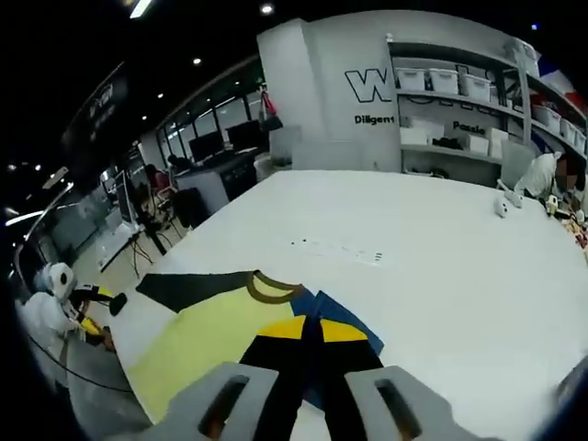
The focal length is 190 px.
How far into the scene is pixel (376, 82), counting from the camera? -> 1.73 m
What depth does the camera see pixel (321, 133) at? -> 2.20 m
Distance of pixel (321, 133) relative to pixel (225, 235)? -> 2.04 m
From where this photo was taken, how far away is pixel (152, 130)? -> 3.98 m
Using depth, how far is pixel (376, 82) from pixel (232, 72)? -> 2.80 m
Which one is closer to the lens, pixel (225, 235) or pixel (358, 150), in this image? -> pixel (225, 235)
How far is pixel (242, 118) from pixel (358, 150)? -> 3.27 m
Please tell me the depth of pixel (232, 72) as seen from the camera. -> 2.67 m
